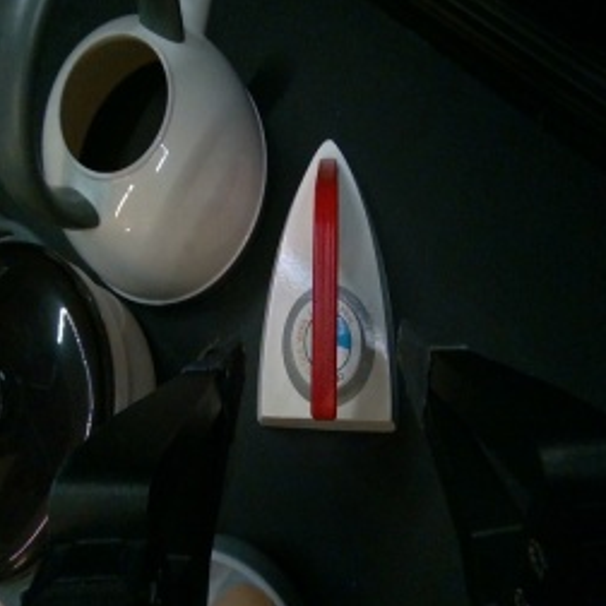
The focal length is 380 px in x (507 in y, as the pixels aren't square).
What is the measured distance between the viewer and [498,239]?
21.1cm

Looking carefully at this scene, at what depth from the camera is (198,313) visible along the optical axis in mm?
222

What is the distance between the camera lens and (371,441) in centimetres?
20.8

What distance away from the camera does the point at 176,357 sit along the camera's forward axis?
222 mm

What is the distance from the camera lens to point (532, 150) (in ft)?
0.705

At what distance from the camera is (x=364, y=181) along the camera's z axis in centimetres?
22.3

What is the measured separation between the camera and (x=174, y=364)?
8.73 inches

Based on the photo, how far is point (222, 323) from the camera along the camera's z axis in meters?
0.221

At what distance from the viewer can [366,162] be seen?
0.224 meters
